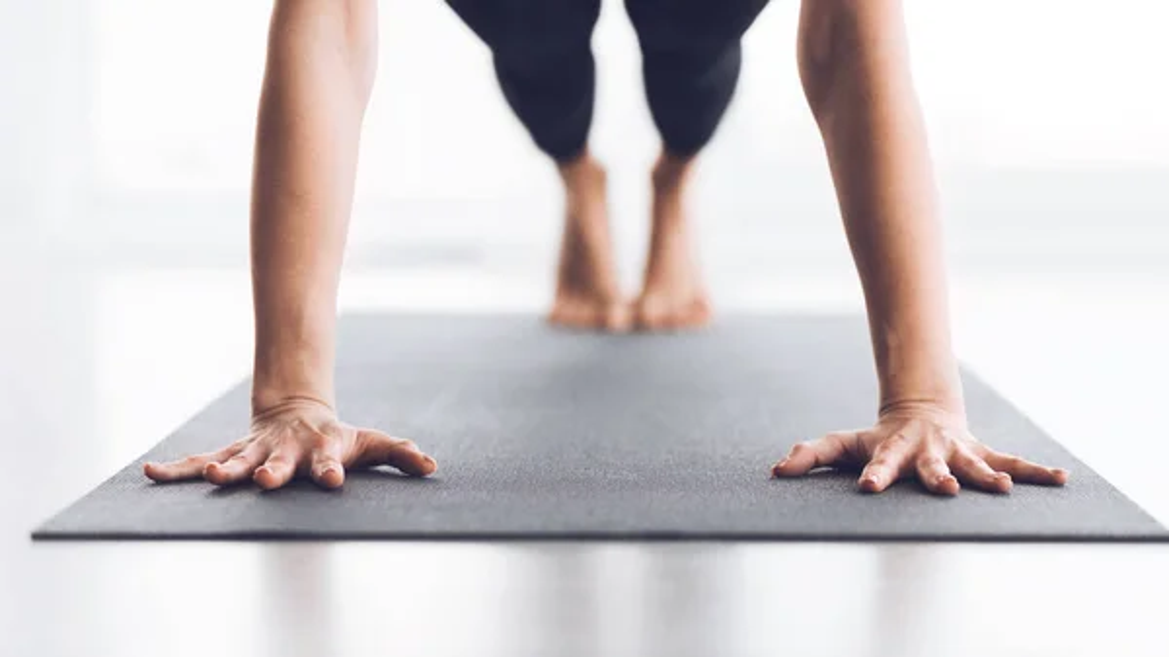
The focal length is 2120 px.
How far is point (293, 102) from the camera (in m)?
1.055
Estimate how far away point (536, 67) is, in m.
1.532
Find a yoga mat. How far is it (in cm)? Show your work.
Position in the image: (603, 441)
Opposite edges: (34, 535), (1132, 503)
Apparent size = √((1132 − 34)² + (535 − 503)²) = 1098 px
Real size ≈ 59.0 cm
Distance from the camera = focal length × real size ÷ apparent size = 2120 × 59.0 ÷ 1098 = 113.9 cm
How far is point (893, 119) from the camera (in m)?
1.052
